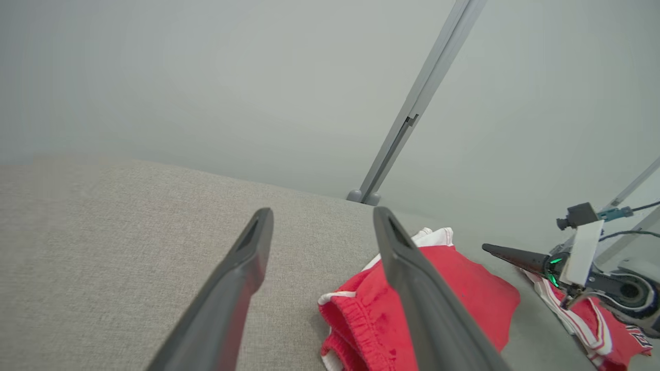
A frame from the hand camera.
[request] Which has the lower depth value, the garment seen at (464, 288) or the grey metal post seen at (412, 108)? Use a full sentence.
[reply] Between the garment seen at (464, 288) and the grey metal post seen at (412, 108), the one that comes first in depth is the garment.
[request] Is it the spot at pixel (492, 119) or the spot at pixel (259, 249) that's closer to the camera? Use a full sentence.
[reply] Of the spot at pixel (492, 119) and the spot at pixel (259, 249), the shallower in depth is the spot at pixel (259, 249).
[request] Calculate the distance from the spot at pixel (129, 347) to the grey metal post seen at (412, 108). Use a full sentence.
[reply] From the spot at pixel (129, 347) to the grey metal post seen at (412, 108) it is 27.8 inches.
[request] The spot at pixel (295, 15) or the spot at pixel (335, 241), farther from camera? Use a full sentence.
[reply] When the spot at pixel (295, 15) and the spot at pixel (335, 241) are compared by camera distance, the farther is the spot at pixel (295, 15).
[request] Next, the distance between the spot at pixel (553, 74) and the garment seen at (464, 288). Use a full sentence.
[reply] The actual distance between the spot at pixel (553, 74) and the garment seen at (464, 288) is close to 28.3 inches.
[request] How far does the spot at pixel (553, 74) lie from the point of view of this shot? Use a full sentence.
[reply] The spot at pixel (553, 74) appears at a camera distance of 26.2 inches.
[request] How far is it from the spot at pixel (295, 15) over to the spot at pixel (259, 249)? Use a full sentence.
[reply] The real-world distance between the spot at pixel (295, 15) and the spot at pixel (259, 249) is approximately 22.5 inches.
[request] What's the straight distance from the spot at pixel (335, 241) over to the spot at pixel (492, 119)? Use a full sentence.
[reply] The spot at pixel (335, 241) and the spot at pixel (492, 119) are 26.0 inches apart.
